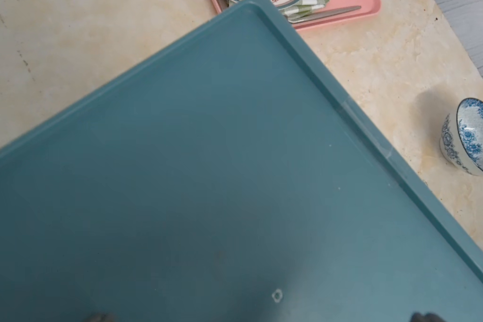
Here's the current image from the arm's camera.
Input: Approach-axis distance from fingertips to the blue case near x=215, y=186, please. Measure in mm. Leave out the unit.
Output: 39
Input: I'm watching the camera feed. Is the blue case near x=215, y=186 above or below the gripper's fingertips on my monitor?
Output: Above
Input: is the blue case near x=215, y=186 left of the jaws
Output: Yes
